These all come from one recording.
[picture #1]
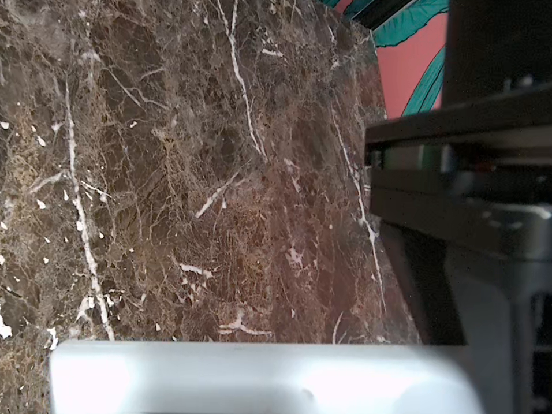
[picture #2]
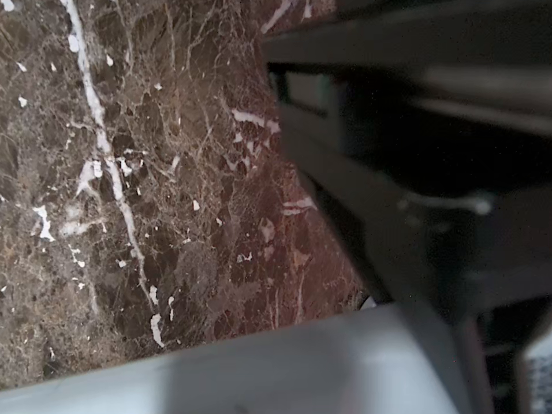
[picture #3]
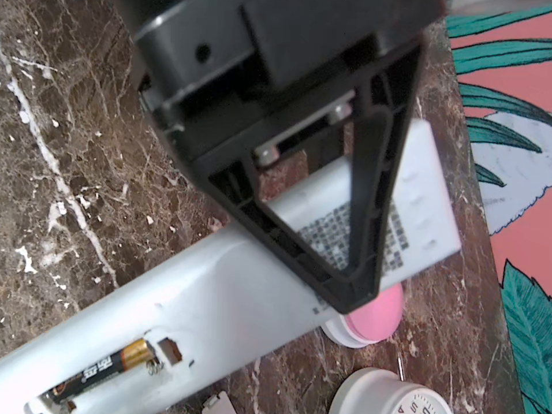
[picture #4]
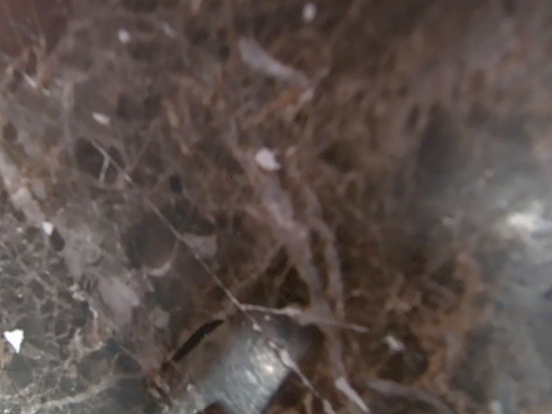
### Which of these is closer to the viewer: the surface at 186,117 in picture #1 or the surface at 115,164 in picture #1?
The surface at 115,164 in picture #1 is closer.

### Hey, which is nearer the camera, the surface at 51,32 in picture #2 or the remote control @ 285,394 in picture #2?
The remote control @ 285,394 in picture #2 sits closer.

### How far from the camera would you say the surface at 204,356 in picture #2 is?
Maybe 0.082m.

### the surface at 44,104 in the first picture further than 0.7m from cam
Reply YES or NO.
NO.

